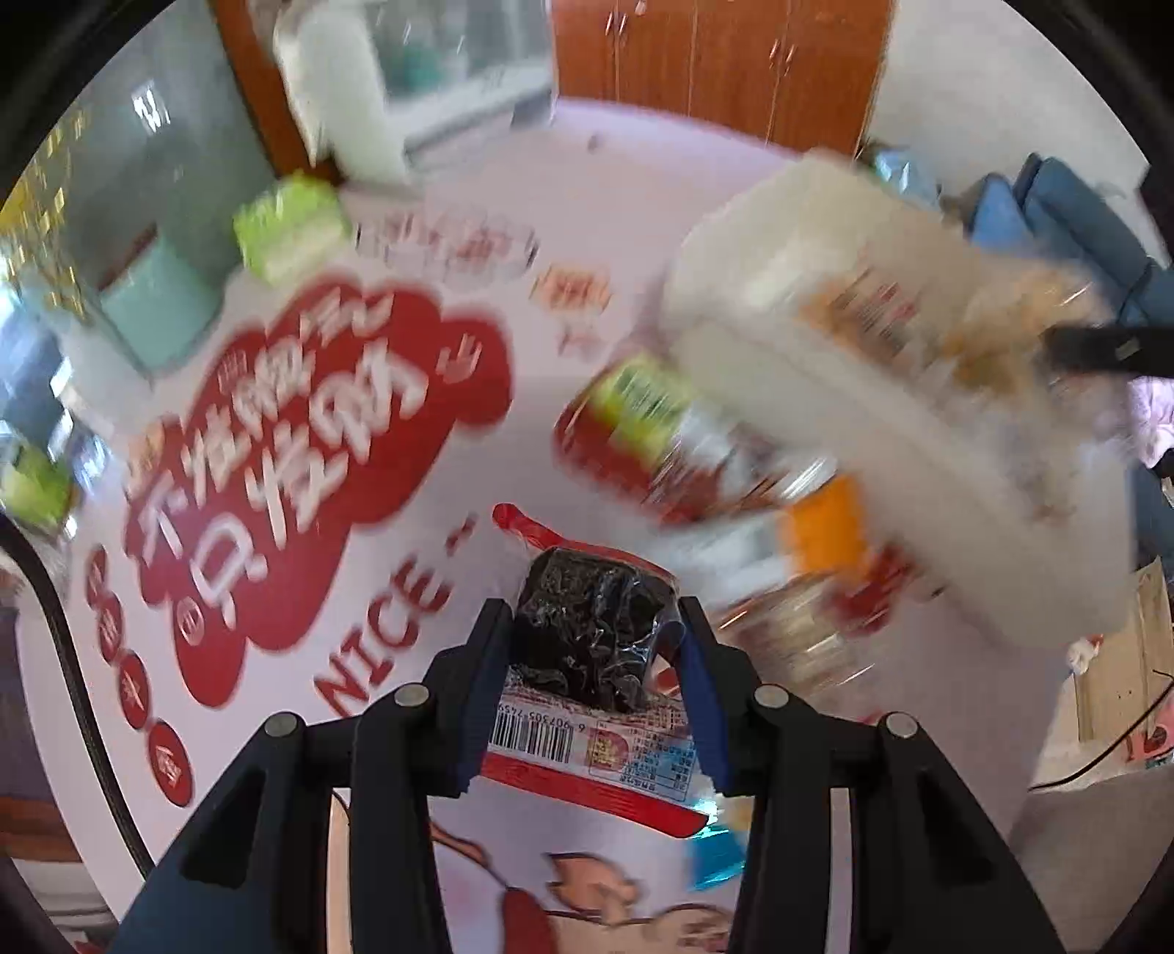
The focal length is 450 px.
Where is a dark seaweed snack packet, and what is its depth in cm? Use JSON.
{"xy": [593, 617], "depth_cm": 11.5}
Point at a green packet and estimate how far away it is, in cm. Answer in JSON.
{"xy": [291, 227], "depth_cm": 29.7}
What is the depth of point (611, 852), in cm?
15.3
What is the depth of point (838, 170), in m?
0.241
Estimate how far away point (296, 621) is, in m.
0.202
